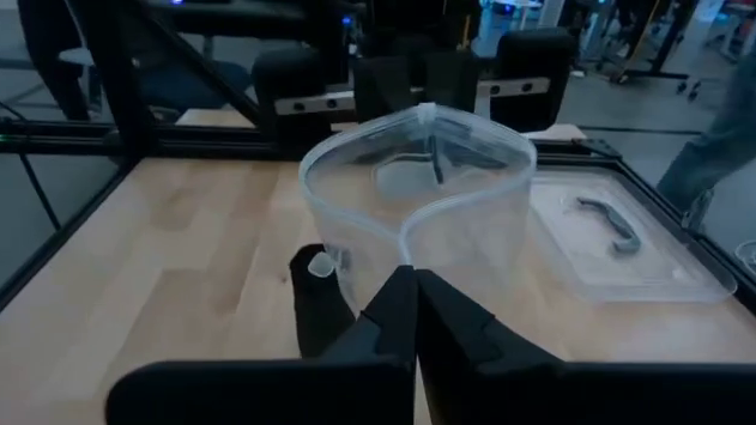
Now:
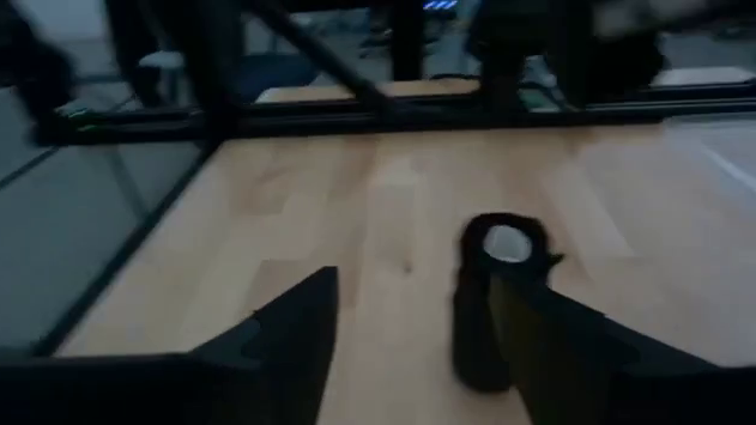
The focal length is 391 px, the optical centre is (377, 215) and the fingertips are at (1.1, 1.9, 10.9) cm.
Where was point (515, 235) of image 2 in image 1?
[328, 259]
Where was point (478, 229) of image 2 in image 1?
[307, 255]
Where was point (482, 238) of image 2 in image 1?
[309, 261]
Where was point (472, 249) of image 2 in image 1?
[297, 269]
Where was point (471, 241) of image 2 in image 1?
[295, 264]
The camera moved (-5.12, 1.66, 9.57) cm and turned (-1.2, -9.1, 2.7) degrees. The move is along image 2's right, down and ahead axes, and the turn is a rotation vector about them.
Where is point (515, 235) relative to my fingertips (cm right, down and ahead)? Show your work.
Match in image 1: (328, 259)
Lens distortion: small
Without the rotation = (328, 259) rotated by (1.2, 9.1, -2.7) degrees = (392, 251)
Parallax in x = 392 - 515 = -123 px
Pixels from centre = 392 - 377 = 15 px
Depth = (focal length · move right - pixels from centre · move ahead) / parallax = (391 · (-5.12) - 15 · 9.57) / (-123) = (-2001.92 - 143.55) / (-123) = -2145.47 / (-123) = 17.4 cm
Right of the camera = (x - centre x) · depth / focal length = (515 - 377) · 17.4 / 391 = 6.1 cm
Down from the camera = (y - centre y) · depth / focal length = (235 - 215) · 17.4 / 391 = 0.9 cm
Offset = (right, down, depth) - fingertips = (6.1, 0.9, 17.4) - (1.1, 1.9, 10.9) = (5.0, -1.0, 6.5) cm
Between the fingers? no
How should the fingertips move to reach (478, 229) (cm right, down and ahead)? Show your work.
Match in image 1: (307, 255)
Lens distortion: small
Without the rotation = (307, 255) rotated by (1.2, 9.1, -2.7) degrees = (372, 248)
Parallax in x = 372 - 478 = -106 px
Pixels from centre = 372 - 377 = -5 px
Depth = (focal length · move right - pixels from centre · move ahead) / parallax = (391 · (-5.12) - (-5) · 9.57) / (-106) = (-2001.92 - (-47.85)) / (-106) = -1954.07 / (-106) = 18.4 cm
Right of the camera = (x - centre x) · depth / focal length = (478 - 377) · 18.4 / 391 = 4.8 cm
Down from the camera = (y - centre y) · depth / focal length = (229 - 215) · 18.4 / 391 = 0.7 cm
Offset = (right, down, depth) - fingertips = (4.8, 0.7, 18.4) - (1.1, 1.9, 10.9) = (3.7, -1.2, 7.5) cm
Between the fingers? no
